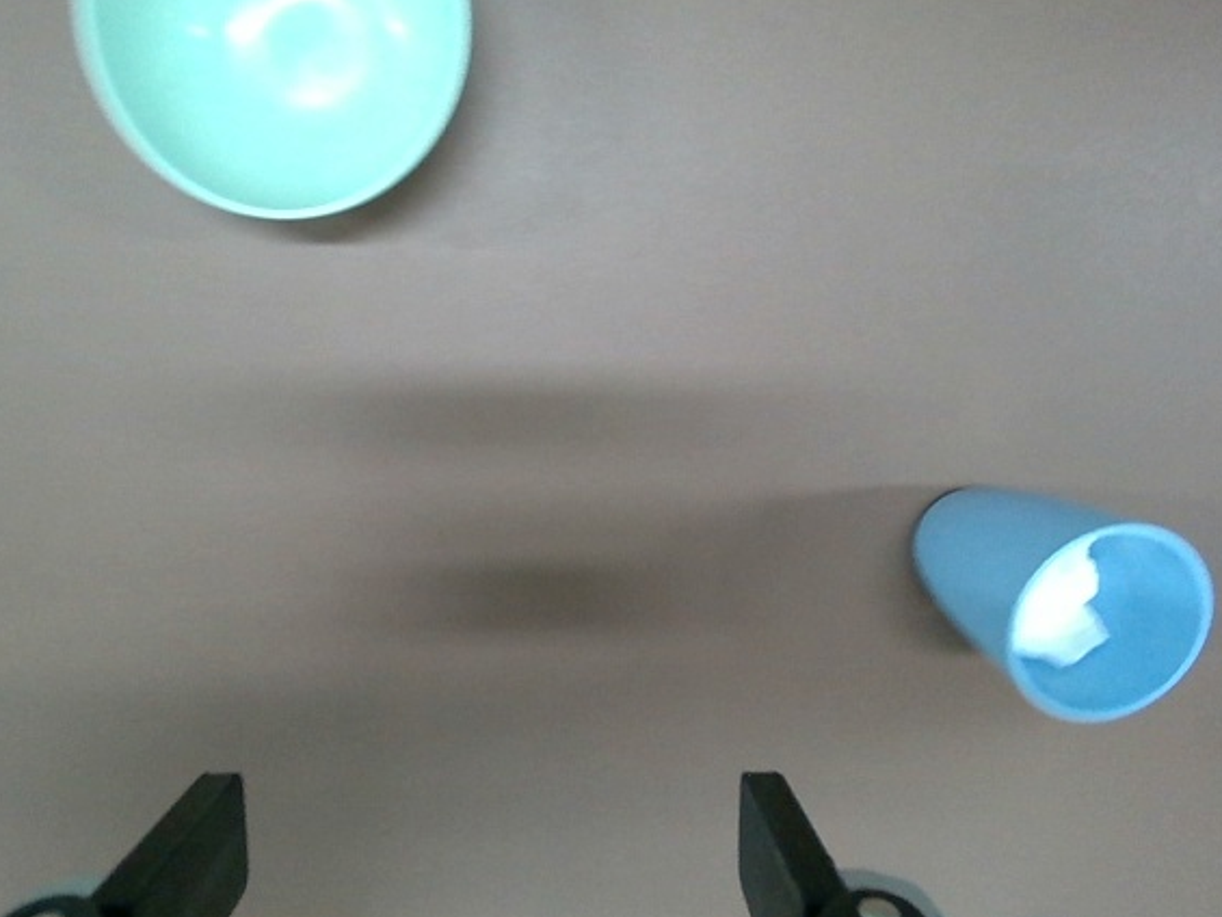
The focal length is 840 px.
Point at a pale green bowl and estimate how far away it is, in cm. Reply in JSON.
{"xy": [284, 81], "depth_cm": 33.9}
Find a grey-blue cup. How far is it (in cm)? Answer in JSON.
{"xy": [1000, 552], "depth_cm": 33.4}
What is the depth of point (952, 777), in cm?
44.7
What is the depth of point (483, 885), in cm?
44.5
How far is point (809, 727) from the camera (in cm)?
43.4
